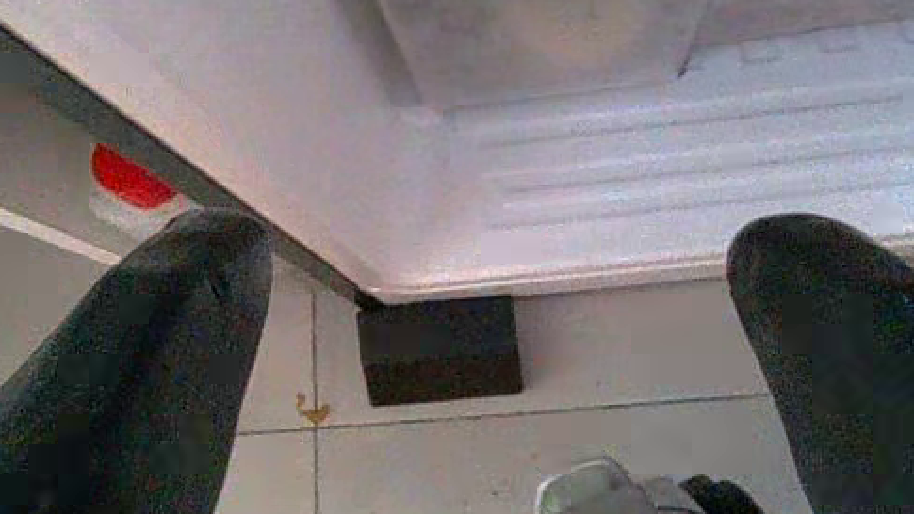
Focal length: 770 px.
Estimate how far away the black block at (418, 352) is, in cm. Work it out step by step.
Actual size ≈ 10.6 cm
Edge pixels: (363, 358), (516, 344)
Apparent size = √((516 − 363)² + (358 − 344)²) = 154 px
Depth = focal length × actual size ÷ apparent size = 770 × 10.6 ÷ 154 = 53.0 cm
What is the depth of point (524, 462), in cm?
53.2
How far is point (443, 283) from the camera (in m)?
0.491
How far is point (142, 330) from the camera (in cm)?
6.9
